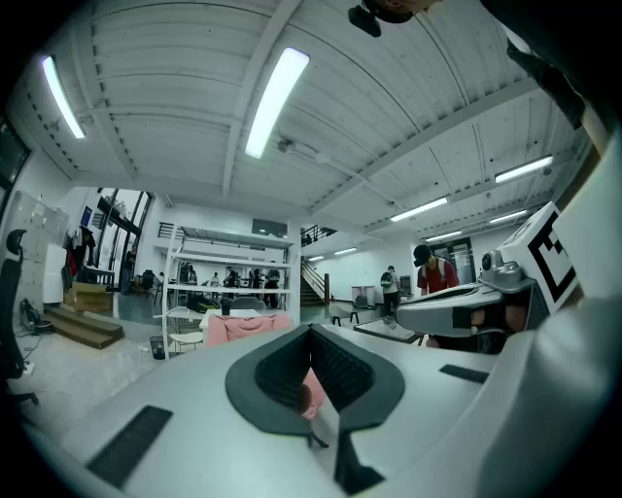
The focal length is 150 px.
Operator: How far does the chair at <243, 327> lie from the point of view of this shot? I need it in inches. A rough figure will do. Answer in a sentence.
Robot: The chair at <243, 327> lies at roughly 40in from the camera.
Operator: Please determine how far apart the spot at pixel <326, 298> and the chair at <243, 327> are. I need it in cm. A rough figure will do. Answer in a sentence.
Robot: The estimated distance from the chair at <243, 327> to the spot at pixel <326, 298> is 441cm.
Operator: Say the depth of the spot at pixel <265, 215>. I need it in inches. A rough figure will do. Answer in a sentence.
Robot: From where the picture was taken, the spot at pixel <265, 215> is about 130in away.
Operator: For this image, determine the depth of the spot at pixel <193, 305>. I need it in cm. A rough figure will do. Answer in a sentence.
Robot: The range from the camera to the spot at pixel <193, 305> is 176cm.
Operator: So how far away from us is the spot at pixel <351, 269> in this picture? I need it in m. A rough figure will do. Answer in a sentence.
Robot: The depth of the spot at pixel <351, 269> is 5.76m.
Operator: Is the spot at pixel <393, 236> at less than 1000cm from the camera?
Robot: Yes.
